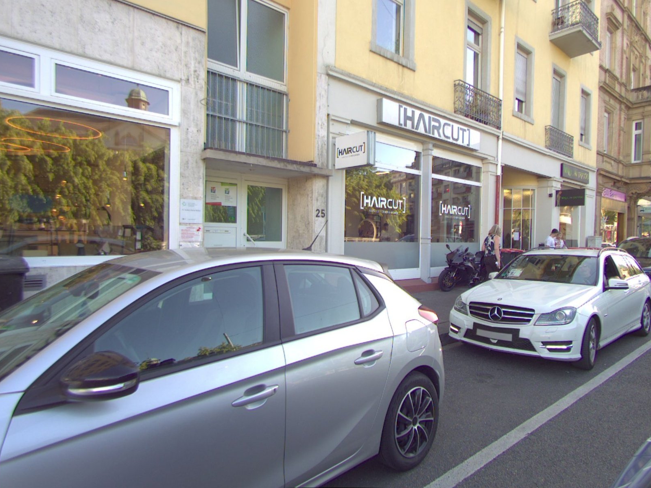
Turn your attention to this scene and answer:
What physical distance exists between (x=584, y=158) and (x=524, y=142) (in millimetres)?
5738

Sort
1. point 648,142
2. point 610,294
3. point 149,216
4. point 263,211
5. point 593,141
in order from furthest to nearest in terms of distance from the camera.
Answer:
1. point 648,142
2. point 593,141
3. point 263,211
4. point 149,216
5. point 610,294

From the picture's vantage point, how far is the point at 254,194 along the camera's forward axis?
31.3ft

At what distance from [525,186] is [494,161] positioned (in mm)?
5163

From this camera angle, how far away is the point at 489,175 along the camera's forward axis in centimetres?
1190

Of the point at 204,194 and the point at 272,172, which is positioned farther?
the point at 272,172

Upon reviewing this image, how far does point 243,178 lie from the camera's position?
7686 mm

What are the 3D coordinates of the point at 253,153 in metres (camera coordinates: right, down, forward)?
(-1.19, -1.43, 6.64)

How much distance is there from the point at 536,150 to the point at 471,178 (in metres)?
3.98

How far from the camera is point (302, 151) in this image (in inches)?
312

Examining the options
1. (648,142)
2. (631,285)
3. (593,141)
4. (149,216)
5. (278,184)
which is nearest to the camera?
(631,285)

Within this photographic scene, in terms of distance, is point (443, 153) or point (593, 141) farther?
point (593, 141)

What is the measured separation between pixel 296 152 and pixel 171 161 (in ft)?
8.86

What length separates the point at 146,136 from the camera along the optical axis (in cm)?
760

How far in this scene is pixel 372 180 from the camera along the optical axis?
1605cm

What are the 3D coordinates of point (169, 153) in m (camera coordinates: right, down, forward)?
(-2.30, -1.29, 6.01)

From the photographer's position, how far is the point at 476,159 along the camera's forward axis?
11689 millimetres

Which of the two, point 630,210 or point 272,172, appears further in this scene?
point 630,210

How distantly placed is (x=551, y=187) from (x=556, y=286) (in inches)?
452

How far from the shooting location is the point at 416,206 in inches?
406

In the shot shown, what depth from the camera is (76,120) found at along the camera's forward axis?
238 inches

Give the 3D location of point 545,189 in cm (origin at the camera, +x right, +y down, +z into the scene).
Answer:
(834, -200, 1511)

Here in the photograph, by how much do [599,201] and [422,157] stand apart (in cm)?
1267
